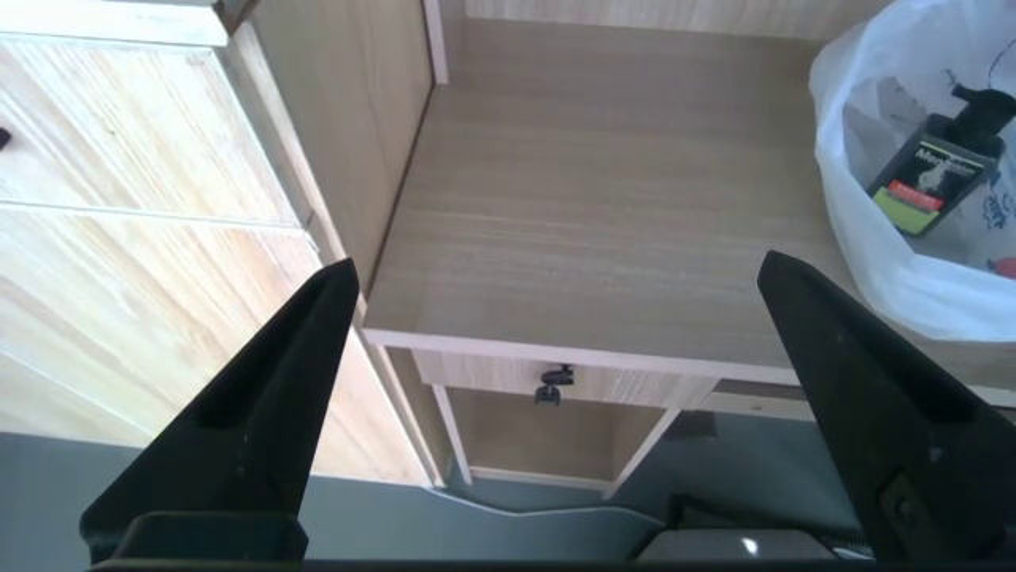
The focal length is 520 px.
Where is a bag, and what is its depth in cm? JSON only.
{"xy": [932, 45], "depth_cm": 51.6}
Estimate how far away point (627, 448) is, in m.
0.812
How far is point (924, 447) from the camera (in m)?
0.077
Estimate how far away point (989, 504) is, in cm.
6.9
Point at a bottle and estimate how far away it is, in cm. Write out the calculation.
Position in the image: (943, 164)
Opposite edges: (917, 128), (978, 184)
Size in the image = √((978 - 917)² + (184 - 128)²) = 83 px
True size ≈ 6.7 cm
Depth = focal length · true size / size in the image = 520 · 6.7 / 83 = 42.0 cm
